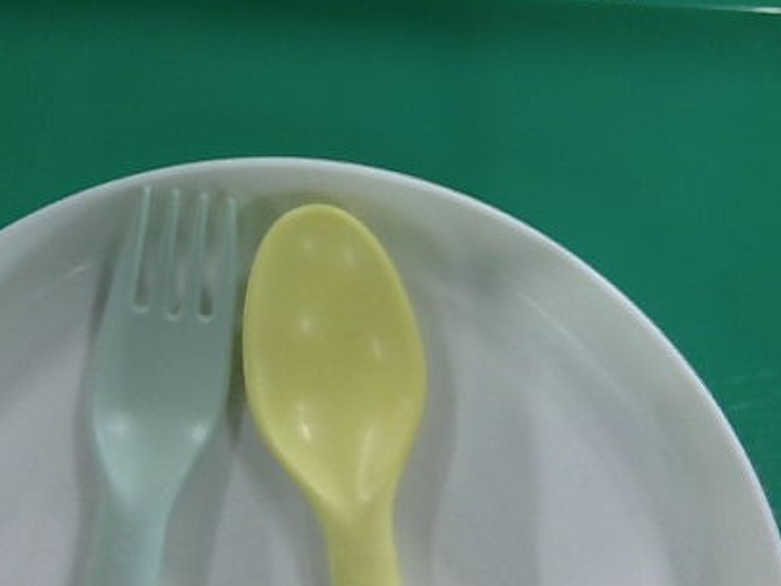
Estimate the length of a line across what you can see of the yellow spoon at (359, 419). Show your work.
Real span ≈ 3.1 cm
Edges: (253, 419), (421, 419)
Span in pixels = 421 - 253 = 168 px
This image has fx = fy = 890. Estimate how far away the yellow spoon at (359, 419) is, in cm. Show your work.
Distance from the camera = focal length × real span / span in pixels = 890 × 3.1 / 168 = 16.4 cm
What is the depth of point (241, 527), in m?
0.171
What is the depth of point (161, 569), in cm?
16.9
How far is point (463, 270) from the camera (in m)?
0.172
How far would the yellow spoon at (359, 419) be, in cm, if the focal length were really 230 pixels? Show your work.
Distance from the camera = focal length × real span / span in pixels = 230 × 3.1 / 168 = 4.2 cm
